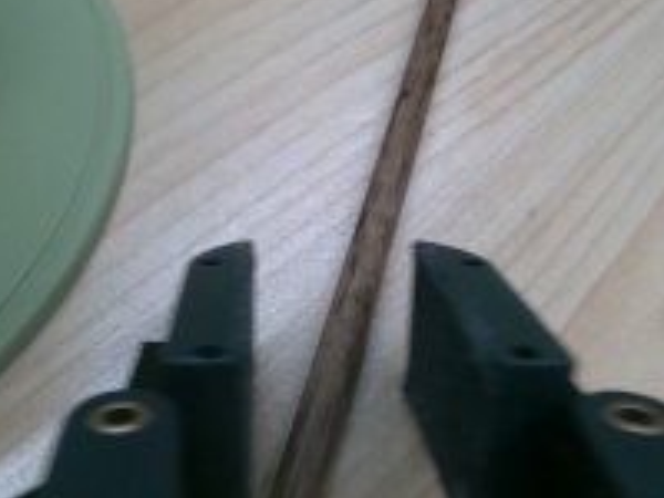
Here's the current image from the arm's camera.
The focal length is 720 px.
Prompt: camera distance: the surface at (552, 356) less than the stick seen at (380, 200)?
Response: Yes.

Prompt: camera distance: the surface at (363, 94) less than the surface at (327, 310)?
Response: No.

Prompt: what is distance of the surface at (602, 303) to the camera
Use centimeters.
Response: 12.3

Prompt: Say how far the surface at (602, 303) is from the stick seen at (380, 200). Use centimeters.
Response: 4.0

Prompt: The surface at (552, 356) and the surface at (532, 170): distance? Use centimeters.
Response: 6.8

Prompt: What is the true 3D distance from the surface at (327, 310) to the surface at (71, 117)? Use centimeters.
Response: 5.8

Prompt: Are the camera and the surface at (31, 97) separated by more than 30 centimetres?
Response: No.

